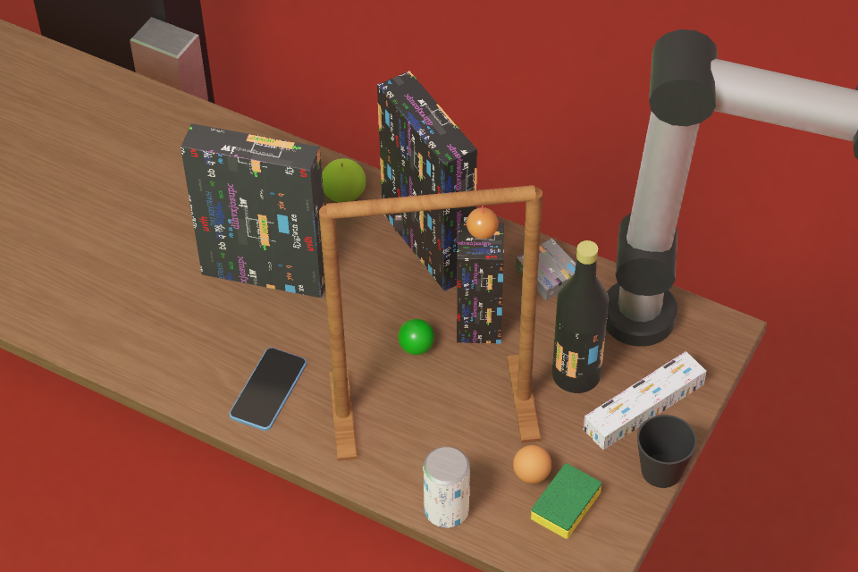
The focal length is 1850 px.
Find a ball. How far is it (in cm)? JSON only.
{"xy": [532, 464], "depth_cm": 270.1}
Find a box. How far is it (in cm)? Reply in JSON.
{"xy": [424, 168], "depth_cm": 281.4}
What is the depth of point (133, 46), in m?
3.85
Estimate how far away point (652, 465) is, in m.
2.68
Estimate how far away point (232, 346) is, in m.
2.91
